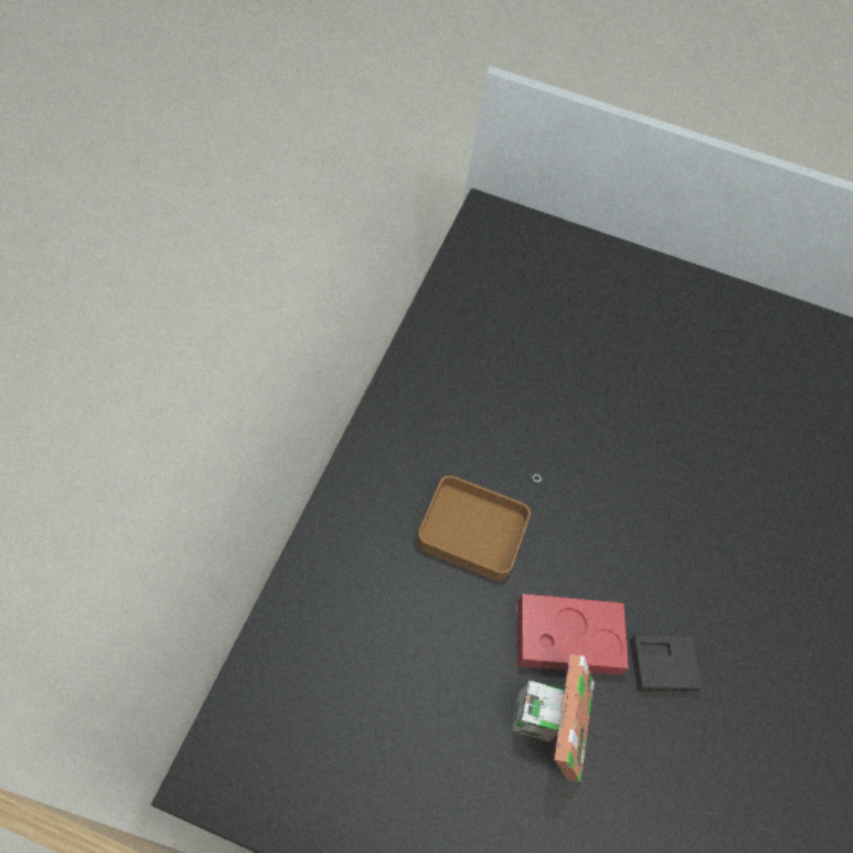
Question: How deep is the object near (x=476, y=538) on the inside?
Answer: Around 1.1 inches

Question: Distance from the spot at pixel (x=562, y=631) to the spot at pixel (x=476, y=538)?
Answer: Around 7.0 inches

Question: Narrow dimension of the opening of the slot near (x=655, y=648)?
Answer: Around 0.6 inches

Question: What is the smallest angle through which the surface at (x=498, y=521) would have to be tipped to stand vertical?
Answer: Around 90 degrees

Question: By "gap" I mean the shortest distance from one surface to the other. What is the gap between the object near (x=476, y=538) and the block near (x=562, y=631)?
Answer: Around 1.4 inches

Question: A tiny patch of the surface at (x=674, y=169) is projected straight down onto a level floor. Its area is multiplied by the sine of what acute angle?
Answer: Around 0 degrees

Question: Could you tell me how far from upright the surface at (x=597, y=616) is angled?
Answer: Around 90 degrees

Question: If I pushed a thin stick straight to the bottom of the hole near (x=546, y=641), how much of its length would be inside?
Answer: Around 0.4 inches

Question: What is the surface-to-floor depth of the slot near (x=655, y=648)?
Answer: Around 0.4 inches

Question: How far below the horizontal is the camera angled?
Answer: Around 58 degrees

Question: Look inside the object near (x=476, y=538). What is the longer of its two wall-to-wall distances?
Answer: Around 5.2 inches

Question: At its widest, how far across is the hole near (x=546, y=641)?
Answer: Around 0.8 inches

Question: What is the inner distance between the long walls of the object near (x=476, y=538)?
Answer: Around 4.3 inches

